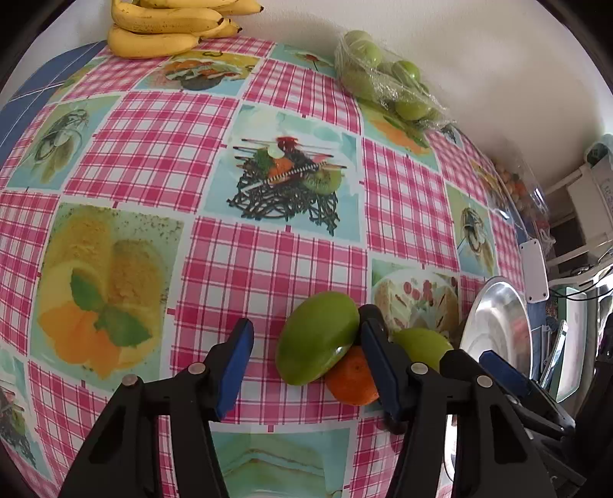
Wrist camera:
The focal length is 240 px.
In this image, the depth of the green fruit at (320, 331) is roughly 11.2cm.
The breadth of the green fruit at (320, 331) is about 3.5cm.
